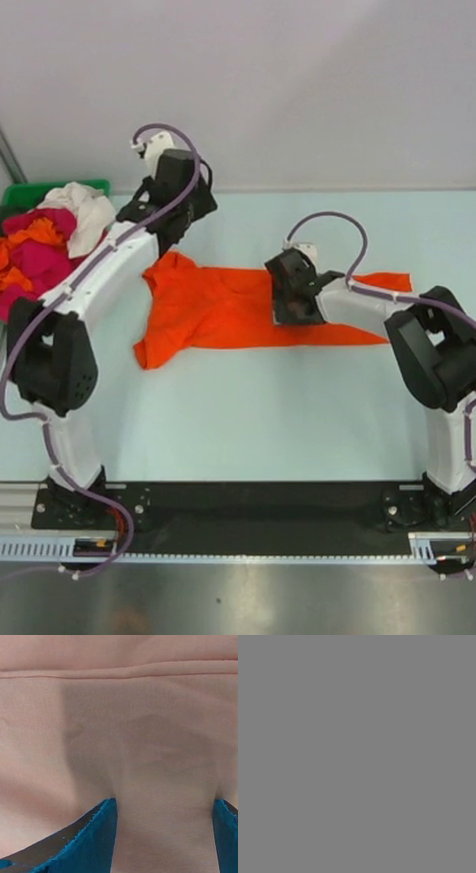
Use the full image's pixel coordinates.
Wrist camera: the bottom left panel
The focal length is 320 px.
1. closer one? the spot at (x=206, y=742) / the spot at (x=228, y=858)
spot at (x=228, y=858)
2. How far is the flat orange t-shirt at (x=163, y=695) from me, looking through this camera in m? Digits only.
0.134
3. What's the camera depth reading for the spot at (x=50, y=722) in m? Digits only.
0.148
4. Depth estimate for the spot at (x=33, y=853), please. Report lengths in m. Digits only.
0.089
